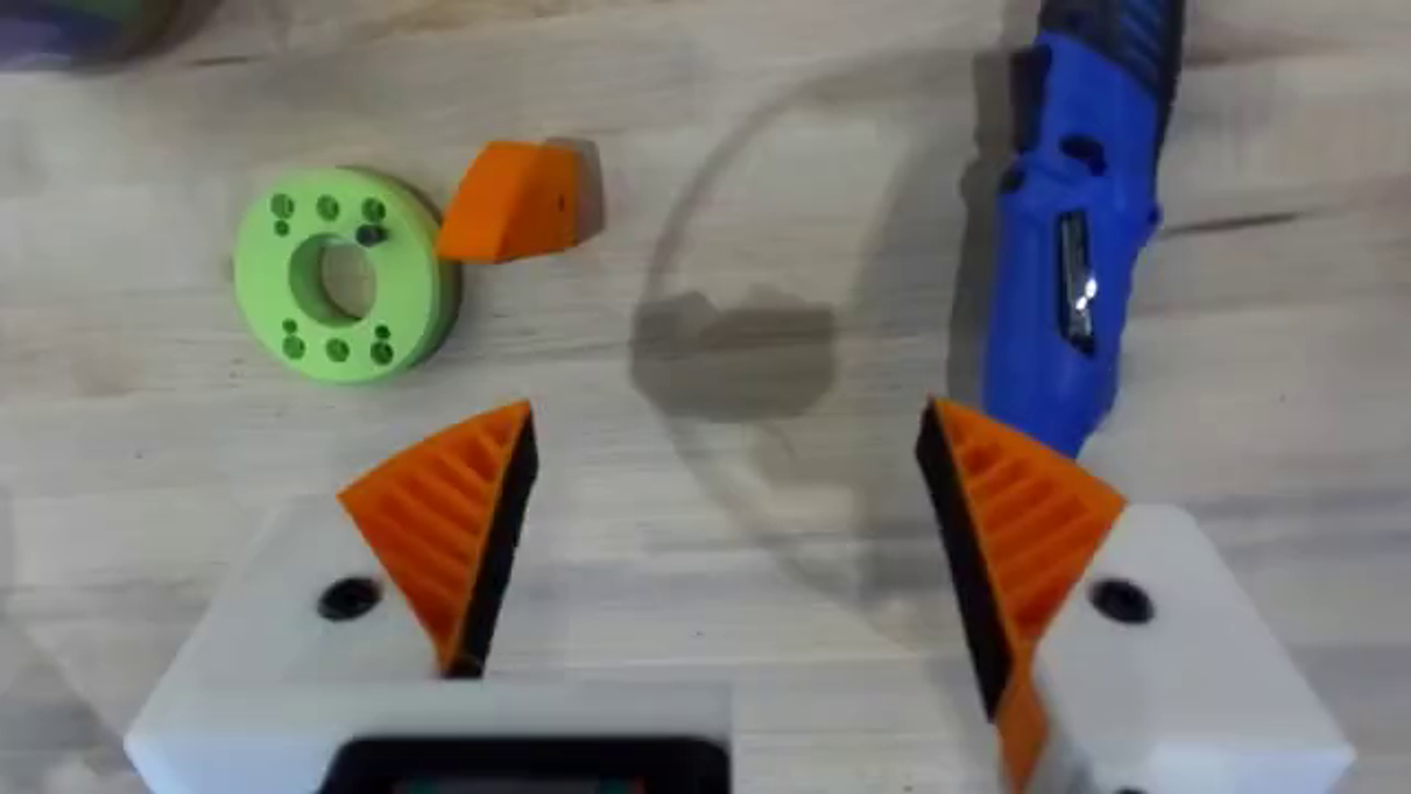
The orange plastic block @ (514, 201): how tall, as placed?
~8.8 cm.
